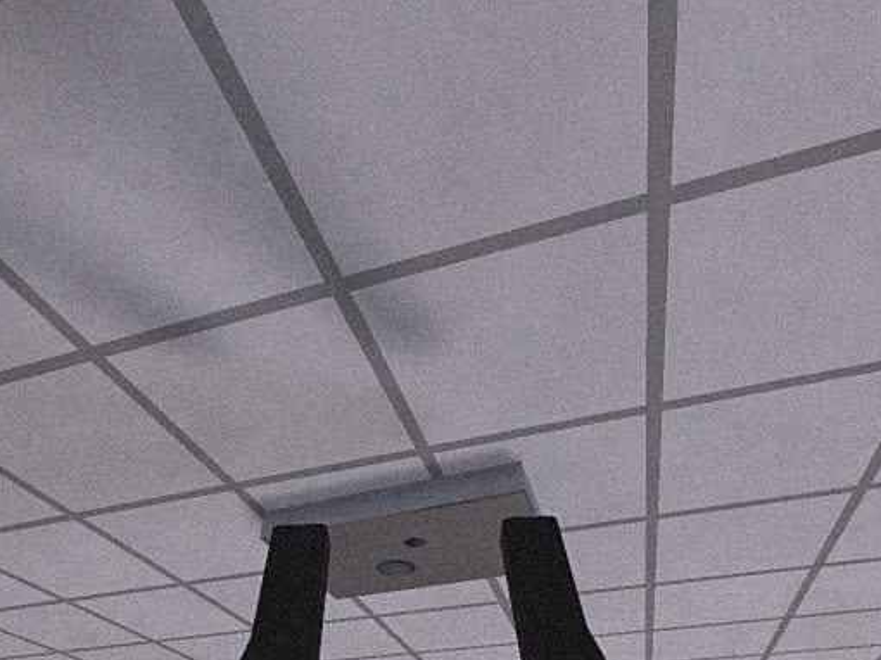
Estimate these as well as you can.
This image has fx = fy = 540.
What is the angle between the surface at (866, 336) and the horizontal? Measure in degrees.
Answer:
0 degrees
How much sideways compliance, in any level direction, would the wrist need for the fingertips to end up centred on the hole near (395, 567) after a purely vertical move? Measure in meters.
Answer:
0.07m
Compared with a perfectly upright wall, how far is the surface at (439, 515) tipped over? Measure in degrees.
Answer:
88 degrees
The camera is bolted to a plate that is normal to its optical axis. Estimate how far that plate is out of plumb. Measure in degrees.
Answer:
47 degrees
